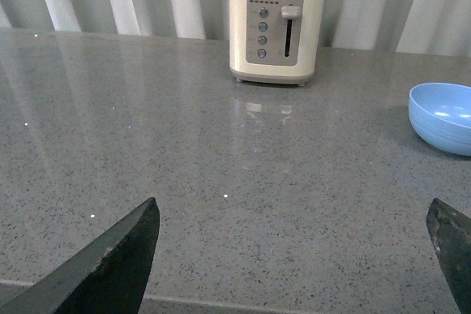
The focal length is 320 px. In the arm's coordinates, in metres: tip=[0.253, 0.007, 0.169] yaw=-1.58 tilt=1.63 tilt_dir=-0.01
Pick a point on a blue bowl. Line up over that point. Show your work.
Blue bowl: pixel (456, 125)
Where the gripper would land: below the image
Offset right in the image ≈ 0.216 m
Offset up in the image ≈ 0.248 m
Image right, in the arm's axes = (cos(yaw), sin(yaw)) = (cos(-1.58), sin(-1.58)) = (-0.009, -1.000)
Image up, in the arm's axes = (-sin(yaw), cos(yaw)) = (1.000, -0.009)
Move = offset right × image right + offset up × image up = 0.216 × (-0.009, -1.000) + 0.248 × (1.000, -0.009) = (0.246, -0.218) m
Goal = tip + move = (0.253, 0.007) + (0.246, -0.218) = (0.499, -0.211) m
Length of the move = √(0.246² + (-0.218)²) = 0.329 m
Lined up to begin with (within 0.02 m)? 0.329 ≥ 0.02, so no
